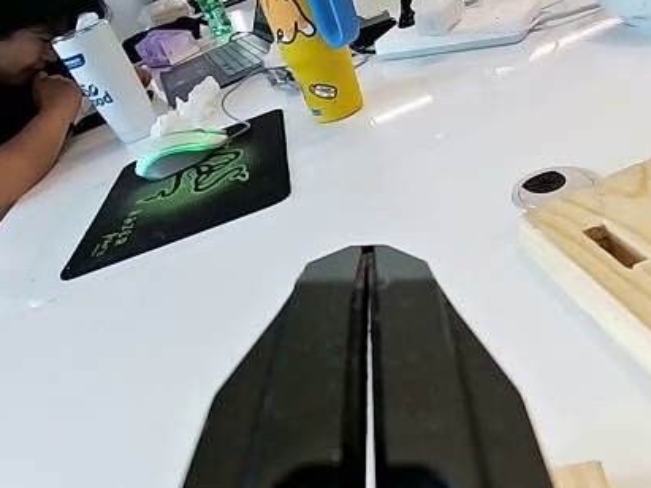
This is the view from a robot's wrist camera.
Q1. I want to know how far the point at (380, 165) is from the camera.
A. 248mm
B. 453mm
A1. B.

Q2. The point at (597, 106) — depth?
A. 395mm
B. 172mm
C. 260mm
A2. A.

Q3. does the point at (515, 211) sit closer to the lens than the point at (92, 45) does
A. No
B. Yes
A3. B.

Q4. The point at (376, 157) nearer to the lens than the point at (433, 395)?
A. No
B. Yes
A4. A.

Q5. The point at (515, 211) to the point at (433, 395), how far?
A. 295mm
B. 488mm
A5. A.

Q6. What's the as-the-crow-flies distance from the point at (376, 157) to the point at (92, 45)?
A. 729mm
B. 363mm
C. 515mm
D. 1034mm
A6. C.

